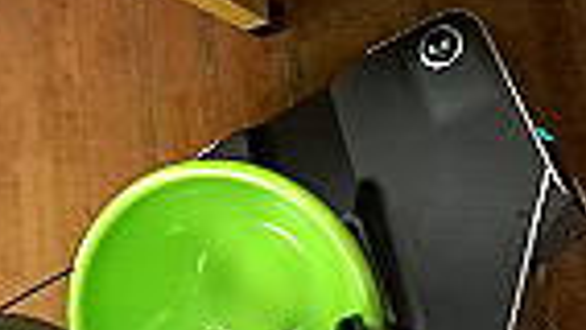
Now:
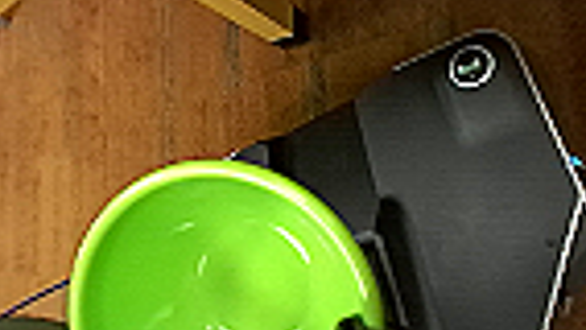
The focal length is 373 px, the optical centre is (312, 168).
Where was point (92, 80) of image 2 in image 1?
[67, 77]
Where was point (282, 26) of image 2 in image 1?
[256, 14]
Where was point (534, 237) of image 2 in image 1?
[505, 210]
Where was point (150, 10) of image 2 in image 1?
[122, 3]
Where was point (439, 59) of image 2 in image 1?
[409, 41]
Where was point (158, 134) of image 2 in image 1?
[138, 129]
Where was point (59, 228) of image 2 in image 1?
[43, 231]
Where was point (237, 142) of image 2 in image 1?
[216, 133]
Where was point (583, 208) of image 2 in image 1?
[550, 179]
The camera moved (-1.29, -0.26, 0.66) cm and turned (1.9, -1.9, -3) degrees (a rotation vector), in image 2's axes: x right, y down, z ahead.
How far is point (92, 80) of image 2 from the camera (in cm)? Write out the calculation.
Match in image 1: (67, 77)
Lens distortion: small
With the camera's turn undone = (67, 77) rotated by (-1.9, 1.9, 3) degrees = (91, 80)
Shift in x = 91 − 92 = -1 px, too small to triangulate
Depth ≈ 153.7 cm
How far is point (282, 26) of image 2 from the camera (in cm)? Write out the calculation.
Match in image 1: (256, 14)
Lens distortion: small
With the camera's turn undone = (256, 14) rotated by (-1.9, 1.9, 3) degrees = (277, 27)
Shift in x = 277 − 282 = -5 px, too small to triangulate
Depth ≈ 86.9 cm
